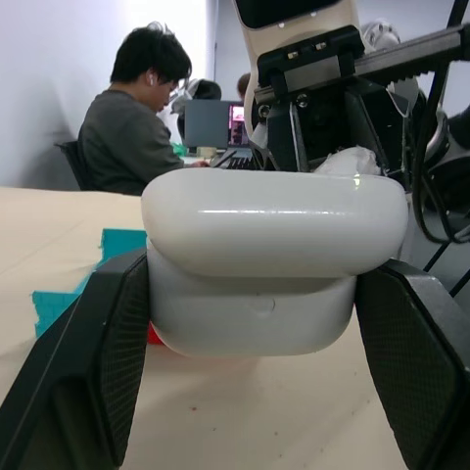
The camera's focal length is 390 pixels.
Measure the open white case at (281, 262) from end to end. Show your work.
Real span ≈ 5.1 cm
Edge pixels: (148, 260), (381, 264)
Span in the image = √((381 − 148)² + (264 − 260)²) = 233 px
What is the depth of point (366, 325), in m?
0.090
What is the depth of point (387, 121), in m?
0.138
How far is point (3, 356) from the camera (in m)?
0.261
